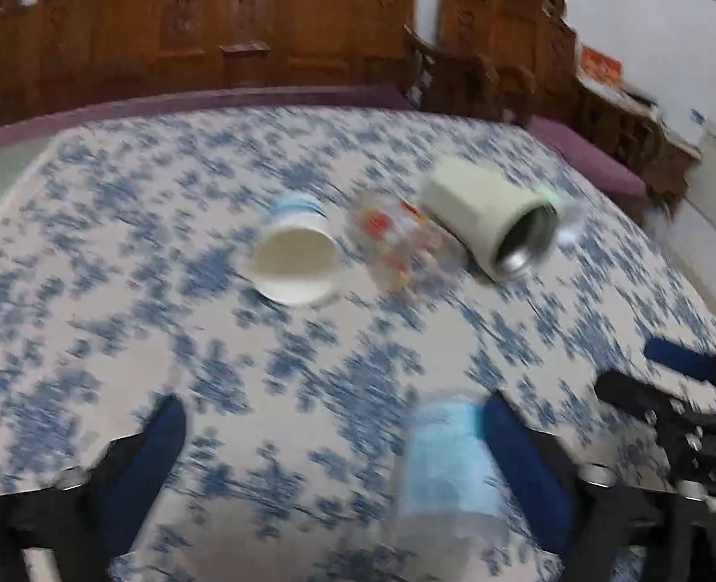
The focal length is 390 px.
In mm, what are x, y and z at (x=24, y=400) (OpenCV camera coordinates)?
(-237, 80, 191)

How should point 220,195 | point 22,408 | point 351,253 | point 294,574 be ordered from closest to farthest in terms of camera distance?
point 294,574 < point 22,408 < point 351,253 < point 220,195

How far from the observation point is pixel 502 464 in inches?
3.94

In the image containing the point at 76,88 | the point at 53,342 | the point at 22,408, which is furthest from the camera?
the point at 76,88

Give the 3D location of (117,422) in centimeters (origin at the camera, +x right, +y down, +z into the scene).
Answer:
(-15.3, 8.5, 20.2)

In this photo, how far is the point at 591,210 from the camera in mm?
541

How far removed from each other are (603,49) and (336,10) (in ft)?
4.289

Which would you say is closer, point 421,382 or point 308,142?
point 421,382

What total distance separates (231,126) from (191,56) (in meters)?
0.777

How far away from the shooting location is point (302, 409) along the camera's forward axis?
0.237 meters

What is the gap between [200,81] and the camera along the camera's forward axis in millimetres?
1085

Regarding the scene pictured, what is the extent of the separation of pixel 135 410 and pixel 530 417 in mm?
274

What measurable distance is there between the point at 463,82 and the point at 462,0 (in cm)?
62.9

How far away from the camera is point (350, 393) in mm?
252

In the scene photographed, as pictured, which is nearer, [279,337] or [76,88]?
[279,337]

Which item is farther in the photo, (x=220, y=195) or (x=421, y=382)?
(x=220, y=195)

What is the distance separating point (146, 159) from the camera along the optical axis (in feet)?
1.505

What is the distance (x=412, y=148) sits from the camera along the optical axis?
58.7cm

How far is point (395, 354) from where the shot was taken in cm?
28.2

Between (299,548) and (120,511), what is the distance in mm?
139

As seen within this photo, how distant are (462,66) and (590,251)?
2.280 feet

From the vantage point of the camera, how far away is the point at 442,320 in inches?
12.38

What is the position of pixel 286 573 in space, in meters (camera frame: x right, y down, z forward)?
(-0.035, 0.148, 0.160)
